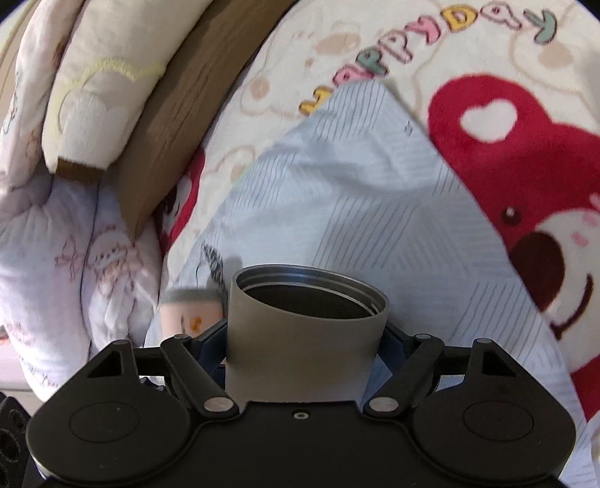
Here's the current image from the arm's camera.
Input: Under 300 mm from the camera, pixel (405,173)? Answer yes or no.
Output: Yes
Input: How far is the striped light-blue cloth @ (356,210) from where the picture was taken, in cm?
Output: 18.0 cm
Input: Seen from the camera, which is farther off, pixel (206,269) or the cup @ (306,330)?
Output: Pixel (206,269)
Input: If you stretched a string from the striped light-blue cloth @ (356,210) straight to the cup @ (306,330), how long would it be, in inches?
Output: 4.2 in
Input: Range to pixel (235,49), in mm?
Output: 267 mm
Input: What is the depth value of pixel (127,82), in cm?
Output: 23.3 cm
